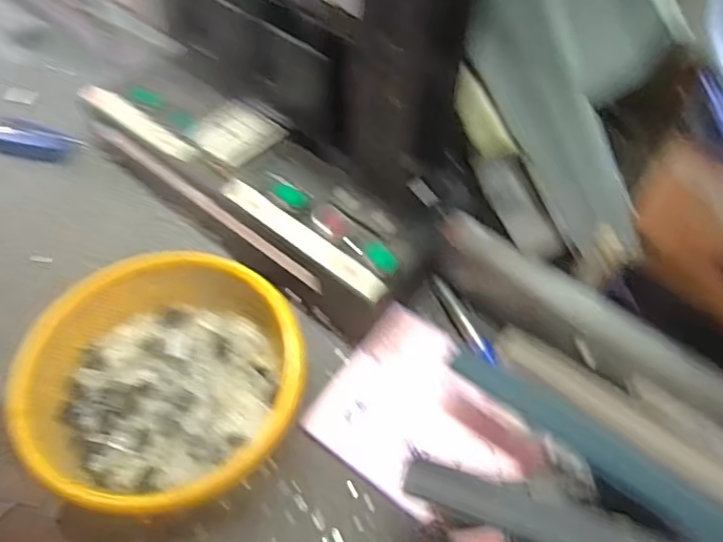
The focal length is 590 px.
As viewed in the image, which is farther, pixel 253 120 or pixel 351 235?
pixel 253 120

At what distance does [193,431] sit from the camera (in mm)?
522

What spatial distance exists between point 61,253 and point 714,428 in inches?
26.48

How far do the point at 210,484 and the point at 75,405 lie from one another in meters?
0.155

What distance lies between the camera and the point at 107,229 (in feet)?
2.167

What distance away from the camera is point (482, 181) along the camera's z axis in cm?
60.6

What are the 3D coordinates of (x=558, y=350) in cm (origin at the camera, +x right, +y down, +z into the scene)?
(18.9, 7.6, 56.4)

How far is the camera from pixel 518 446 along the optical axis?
52.7 centimetres

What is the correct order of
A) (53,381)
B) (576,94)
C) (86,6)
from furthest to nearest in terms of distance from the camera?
1. (86,6)
2. (576,94)
3. (53,381)

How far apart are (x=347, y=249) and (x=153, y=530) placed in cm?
29.6

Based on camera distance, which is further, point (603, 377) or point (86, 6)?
point (86, 6)

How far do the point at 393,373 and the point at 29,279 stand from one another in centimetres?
40.8

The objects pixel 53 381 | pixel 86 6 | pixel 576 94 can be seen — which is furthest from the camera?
pixel 86 6

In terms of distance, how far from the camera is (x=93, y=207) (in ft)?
2.170

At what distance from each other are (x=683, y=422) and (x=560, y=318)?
5.31 inches

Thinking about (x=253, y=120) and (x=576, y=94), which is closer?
(x=576, y=94)

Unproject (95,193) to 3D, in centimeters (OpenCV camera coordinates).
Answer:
(-30.4, -8.8, 66.8)

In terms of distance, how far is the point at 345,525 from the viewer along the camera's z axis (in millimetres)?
499

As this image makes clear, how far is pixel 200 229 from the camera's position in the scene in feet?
2.263

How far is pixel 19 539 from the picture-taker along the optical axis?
1290 mm

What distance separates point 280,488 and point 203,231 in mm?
317

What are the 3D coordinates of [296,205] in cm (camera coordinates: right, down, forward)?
(-6.6, -6.8, 60.1)

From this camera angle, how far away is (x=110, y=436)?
1.679 ft
